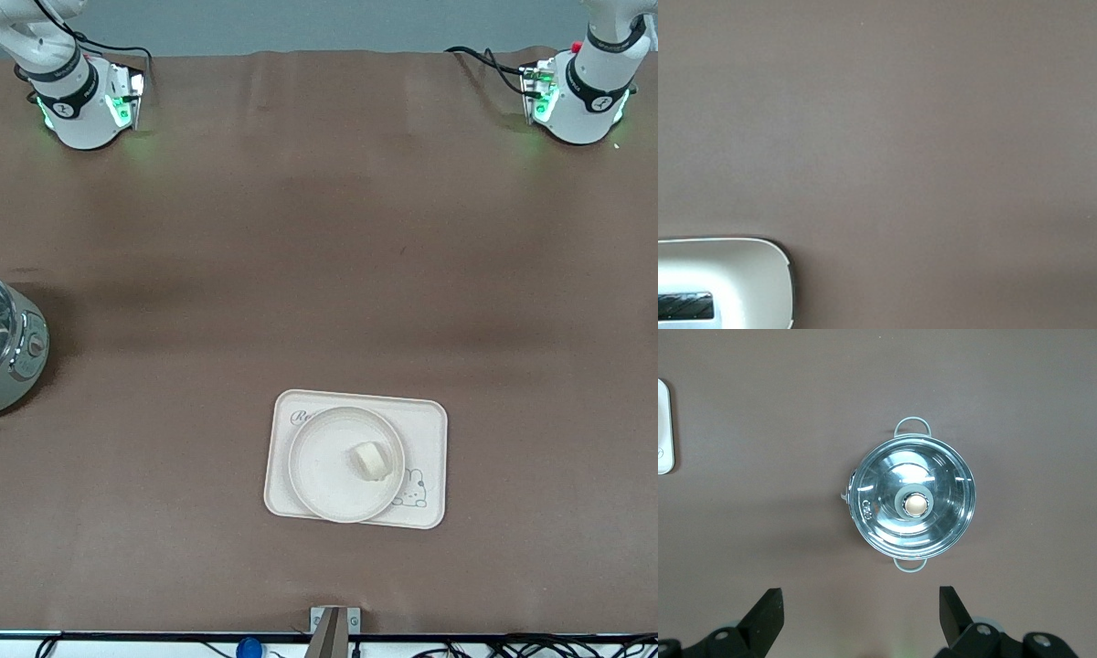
Query: Estimate the real-world distance between the toaster at (751, 283) and the surface at (992, 192). (Unit: meters) Number only.
Result: 0.301
Query: Range to the toaster at (751, 283)? (Unit: meters) Number only.
Result: 0.502
Query: If I'm looking through this camera, how far away is the surface at (917, 113)? (Unit: meters) Number only.
Result: 0.615
Query: Would you say the surface at (962, 166) sits under 0.25 m away from the camera?
Result: no
